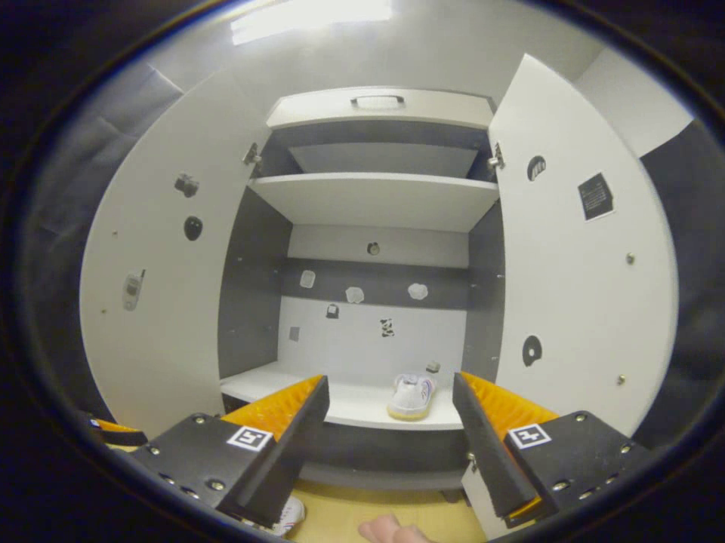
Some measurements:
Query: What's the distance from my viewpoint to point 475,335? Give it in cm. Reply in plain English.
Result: Point 475,335 lies at roughly 48 cm from the camera.
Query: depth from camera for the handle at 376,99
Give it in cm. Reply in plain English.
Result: The camera is separated from the handle at 376,99 by 43 cm.
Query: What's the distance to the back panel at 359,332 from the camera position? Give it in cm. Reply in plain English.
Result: The camera is separated from the back panel at 359,332 by 63 cm.
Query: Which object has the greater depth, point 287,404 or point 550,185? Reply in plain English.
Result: Between point 550,185 and point 287,404, the one that lies farther from the camera is point 550,185.
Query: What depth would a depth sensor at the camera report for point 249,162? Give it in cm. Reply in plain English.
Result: Point 249,162 lies at roughly 42 cm from the camera.
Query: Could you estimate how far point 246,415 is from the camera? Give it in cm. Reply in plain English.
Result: Looking through the camera, point 246,415 is about 9 cm away.
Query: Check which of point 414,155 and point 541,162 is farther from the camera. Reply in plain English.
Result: Out of point 414,155 and point 541,162, the one further from the camera is point 414,155.
